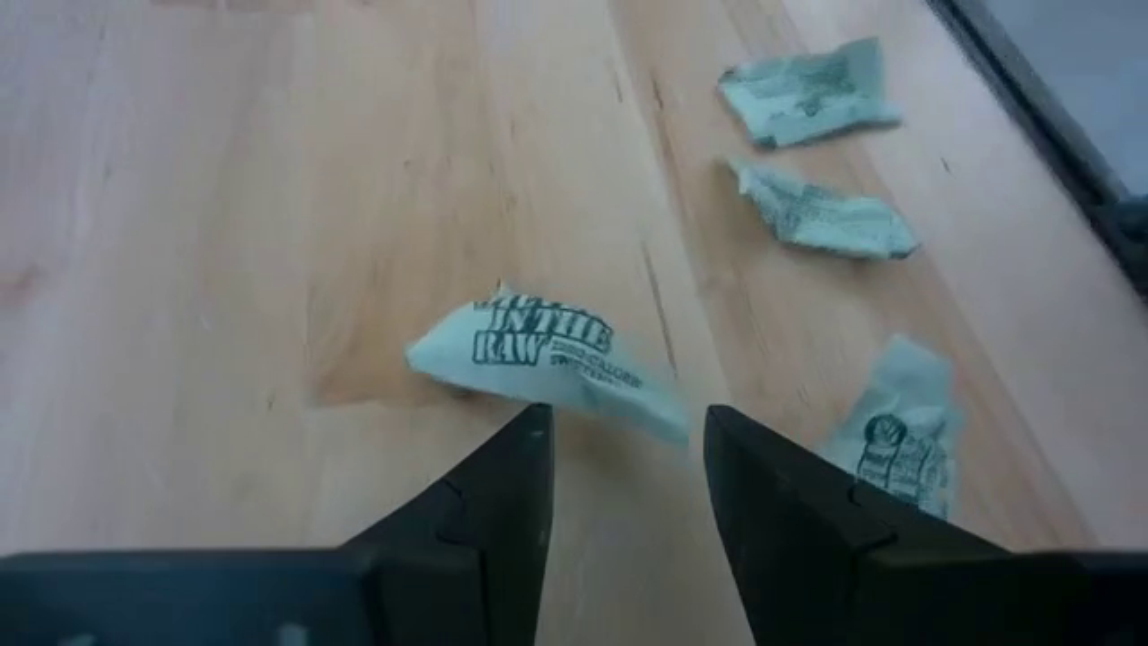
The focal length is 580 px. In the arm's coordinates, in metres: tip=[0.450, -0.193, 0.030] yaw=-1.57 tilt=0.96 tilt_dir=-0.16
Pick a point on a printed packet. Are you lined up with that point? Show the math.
Printed packet: at (546, 341)
Spot straight below the gripper: (632, 430)
Offset right in the image ≈ -0.019 m
Offset up in the image ≈ 0.012 m
Image right, in the arm's axes = (cos(yaw), sin(yaw)) = (cos(-1.57), sin(-1.57)) = (0.001, -1.000)
Image up, in the arm's axes = (-sin(yaw), cos(yaw)) = (1.000, 0.001)
Move = offset right × image right + offset up × image up = -0.019 × (0.001, -1.000) + 0.012 × (1.000, 0.001) = (0.012, 0.019) m
Goal = tip + move = (0.450, -0.193) + (0.012, 0.019) = (0.462, -0.174) m
Distance to move = √(0.012² + 0.019²) = 0.022 m
Lined up (within 0.02 m)? 0.022 ≥ 0.02, so no
